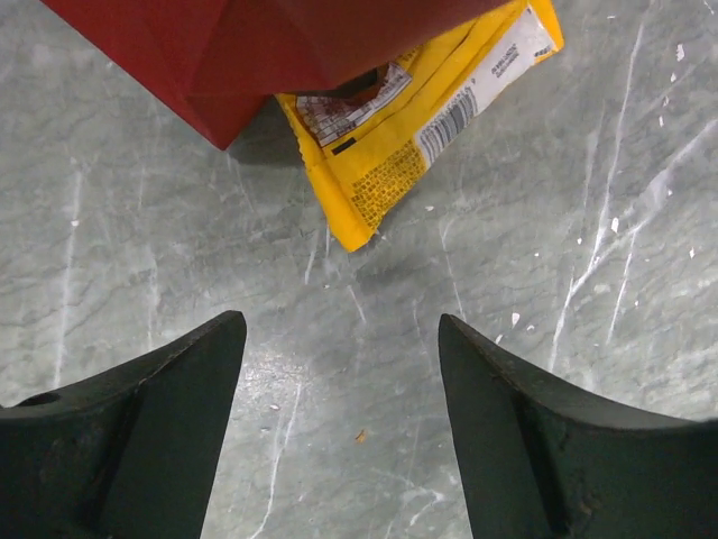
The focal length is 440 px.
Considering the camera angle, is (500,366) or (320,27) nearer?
(320,27)

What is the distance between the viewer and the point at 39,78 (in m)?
0.168

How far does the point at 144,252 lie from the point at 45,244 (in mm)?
39

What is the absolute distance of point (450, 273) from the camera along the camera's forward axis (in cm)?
20.9

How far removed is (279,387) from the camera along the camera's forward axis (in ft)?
0.688

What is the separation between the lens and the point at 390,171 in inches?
6.48

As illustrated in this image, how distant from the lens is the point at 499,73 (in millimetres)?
173

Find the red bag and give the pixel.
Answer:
[248,46]

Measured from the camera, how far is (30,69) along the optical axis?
166 mm

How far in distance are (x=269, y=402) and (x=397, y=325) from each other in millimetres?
72

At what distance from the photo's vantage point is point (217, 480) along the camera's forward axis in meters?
0.215

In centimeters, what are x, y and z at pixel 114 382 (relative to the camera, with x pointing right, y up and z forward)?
(-4.9, -2.2, 8.8)

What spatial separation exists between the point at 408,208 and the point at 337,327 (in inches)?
2.53

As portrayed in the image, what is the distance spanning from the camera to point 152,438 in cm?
9.0

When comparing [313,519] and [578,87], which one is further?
[313,519]

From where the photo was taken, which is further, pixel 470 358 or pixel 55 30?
pixel 55 30

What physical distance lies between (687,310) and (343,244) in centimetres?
19.4

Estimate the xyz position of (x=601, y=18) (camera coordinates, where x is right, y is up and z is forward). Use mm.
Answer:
(108, 113, 193)
